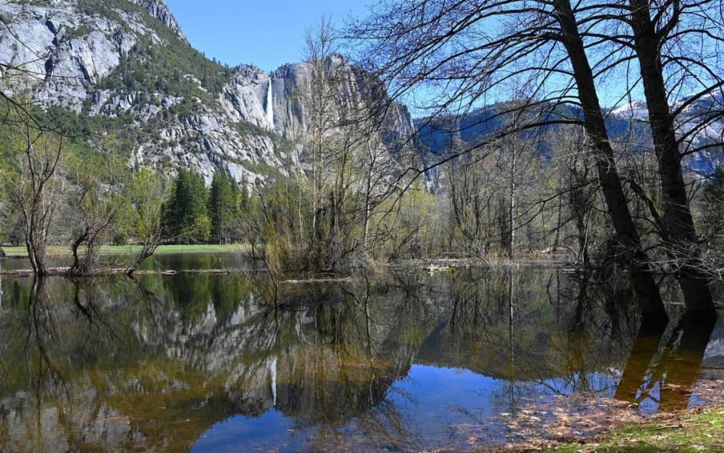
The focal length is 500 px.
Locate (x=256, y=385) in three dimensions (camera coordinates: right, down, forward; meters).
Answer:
(-1.43, 2.15, 6.78)

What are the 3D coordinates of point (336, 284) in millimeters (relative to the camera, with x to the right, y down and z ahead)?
(-896, 2061, 17812)

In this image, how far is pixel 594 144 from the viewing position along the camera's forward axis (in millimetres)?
7652

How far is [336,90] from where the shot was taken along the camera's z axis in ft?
25.7

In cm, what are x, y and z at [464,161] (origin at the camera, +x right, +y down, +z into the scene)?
(225, -143, 1106)

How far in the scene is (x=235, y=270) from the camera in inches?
1016

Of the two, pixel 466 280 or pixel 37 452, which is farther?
pixel 466 280

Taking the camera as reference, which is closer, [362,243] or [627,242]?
[627,242]

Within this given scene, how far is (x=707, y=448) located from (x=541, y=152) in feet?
25.5

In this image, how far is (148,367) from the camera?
25.5ft

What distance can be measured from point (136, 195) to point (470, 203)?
30.8m

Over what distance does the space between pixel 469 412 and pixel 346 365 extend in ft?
8.61

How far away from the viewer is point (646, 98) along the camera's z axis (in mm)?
8359

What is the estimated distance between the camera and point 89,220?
2092 cm

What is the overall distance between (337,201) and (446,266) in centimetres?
1259

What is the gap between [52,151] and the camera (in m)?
21.9

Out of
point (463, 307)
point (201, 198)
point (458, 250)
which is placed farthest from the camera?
point (201, 198)

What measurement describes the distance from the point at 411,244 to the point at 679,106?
21348mm

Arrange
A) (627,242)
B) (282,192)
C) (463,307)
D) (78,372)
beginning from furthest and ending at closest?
1. (282,192)
2. (463,307)
3. (627,242)
4. (78,372)

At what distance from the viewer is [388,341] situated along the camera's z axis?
950 cm

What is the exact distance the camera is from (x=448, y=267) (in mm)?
27750

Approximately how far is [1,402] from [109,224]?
17.7m

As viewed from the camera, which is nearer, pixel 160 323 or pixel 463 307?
pixel 160 323
